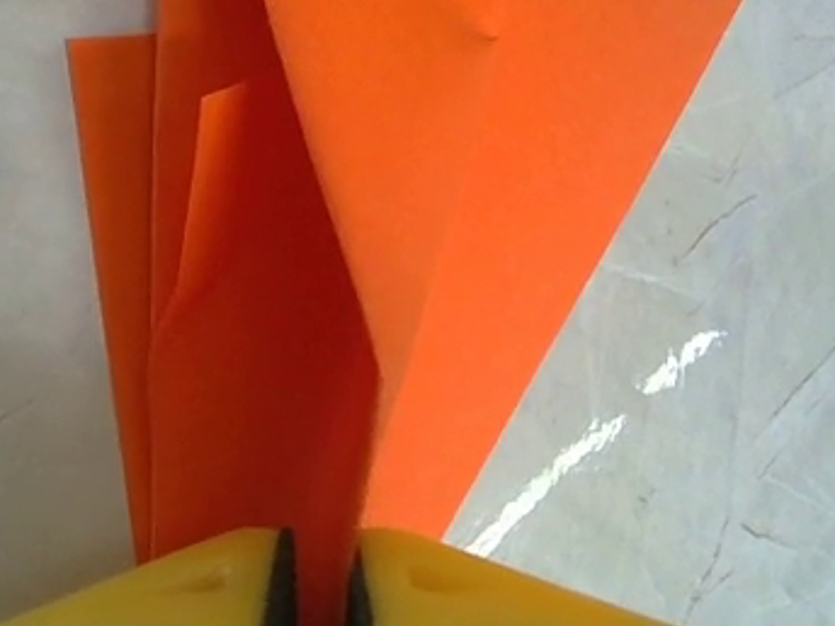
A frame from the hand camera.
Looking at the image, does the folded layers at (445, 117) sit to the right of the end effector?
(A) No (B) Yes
B
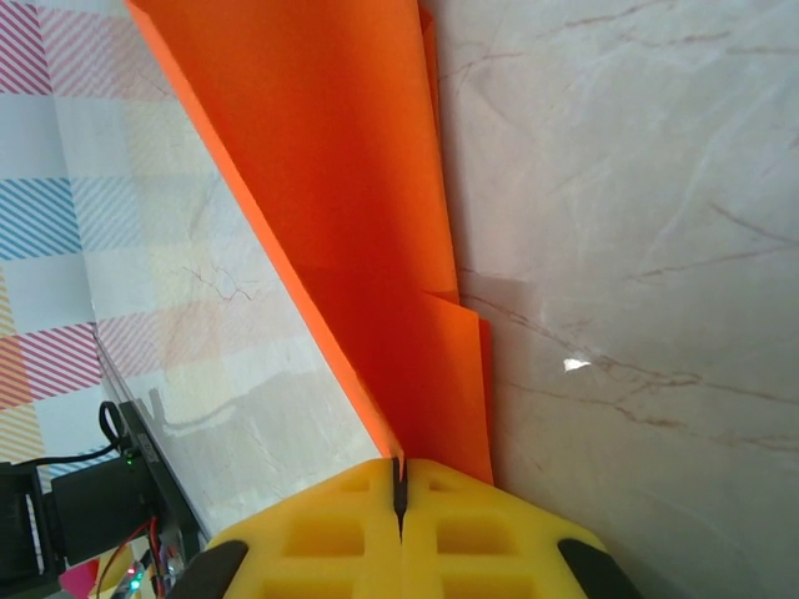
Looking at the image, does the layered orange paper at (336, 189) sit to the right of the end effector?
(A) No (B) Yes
A
